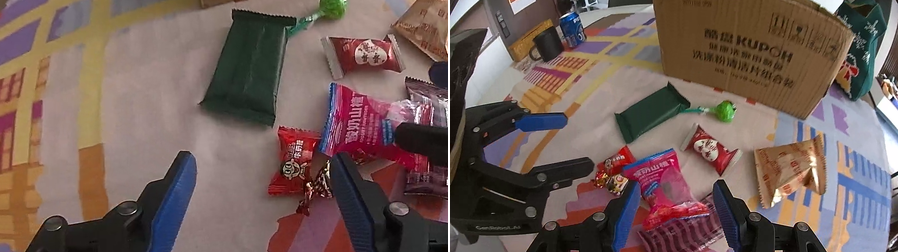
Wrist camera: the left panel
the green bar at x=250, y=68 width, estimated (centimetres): 4.6
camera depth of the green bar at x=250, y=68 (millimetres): 193
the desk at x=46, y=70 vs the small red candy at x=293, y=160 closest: small red candy
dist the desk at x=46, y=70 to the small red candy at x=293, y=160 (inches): 9.8
